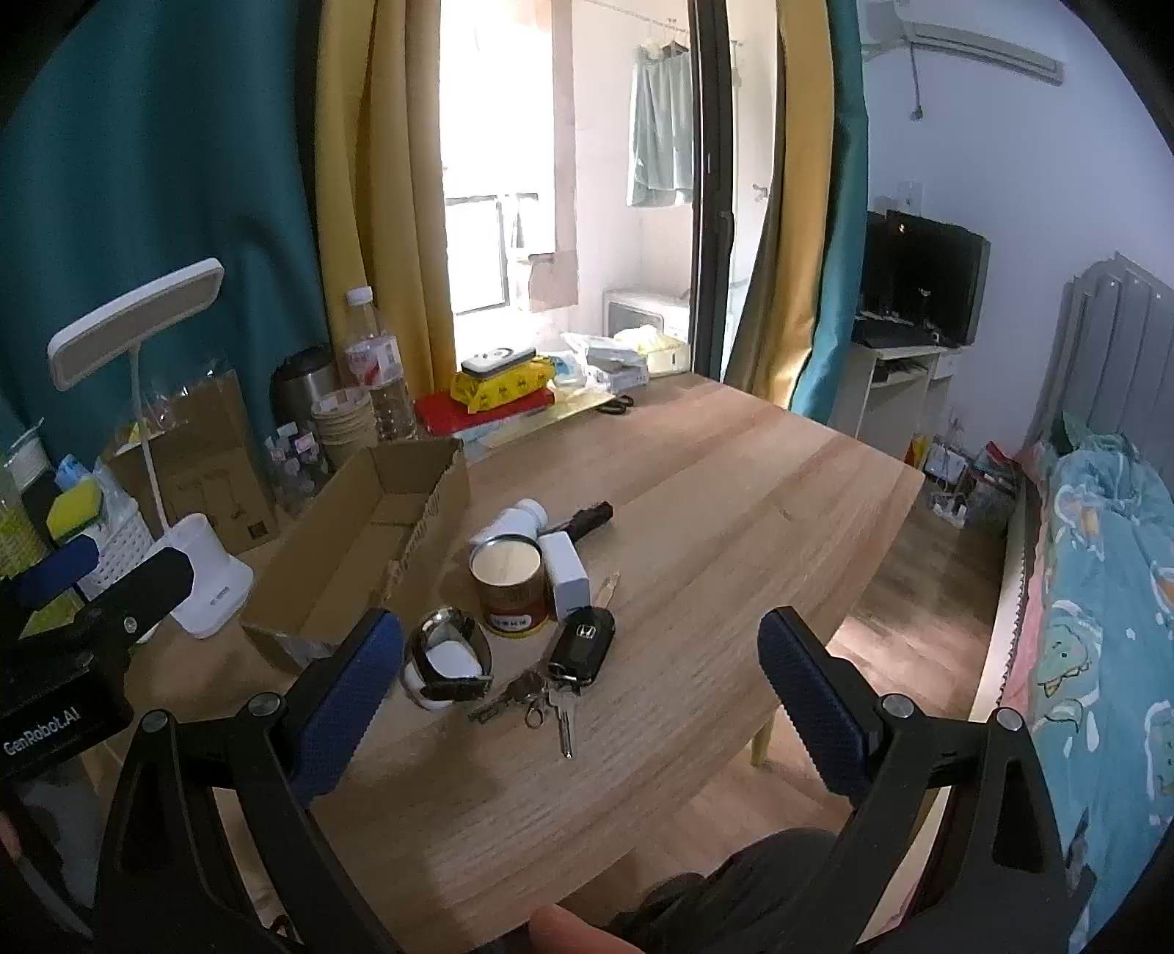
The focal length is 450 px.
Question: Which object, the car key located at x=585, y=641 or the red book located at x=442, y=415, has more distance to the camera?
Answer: The red book.

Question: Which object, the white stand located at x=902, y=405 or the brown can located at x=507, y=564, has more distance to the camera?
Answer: The white stand.

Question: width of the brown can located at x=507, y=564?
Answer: 4.9 cm.

